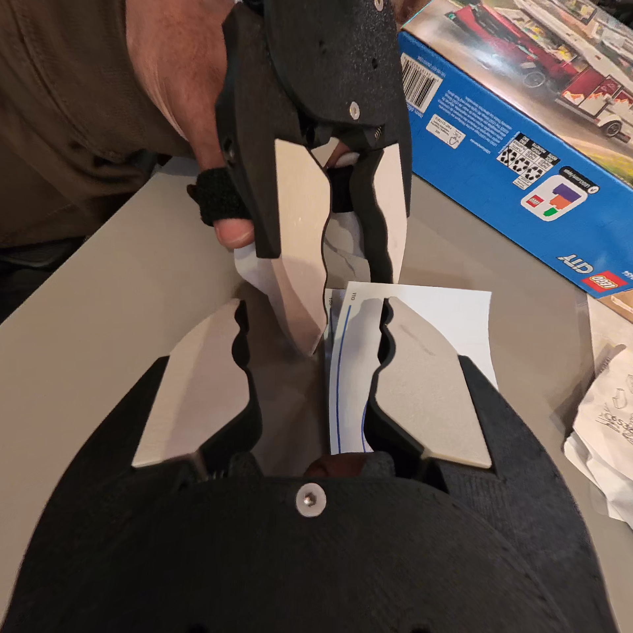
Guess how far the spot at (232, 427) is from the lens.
6.7 cm from the camera.
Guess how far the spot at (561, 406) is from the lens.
20.0 cm from the camera.
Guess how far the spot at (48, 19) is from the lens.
12.1 cm from the camera.
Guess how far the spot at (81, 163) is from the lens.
16.8 cm from the camera.
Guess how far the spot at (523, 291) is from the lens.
22.8 cm from the camera.
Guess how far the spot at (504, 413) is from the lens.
7.0 cm from the camera.
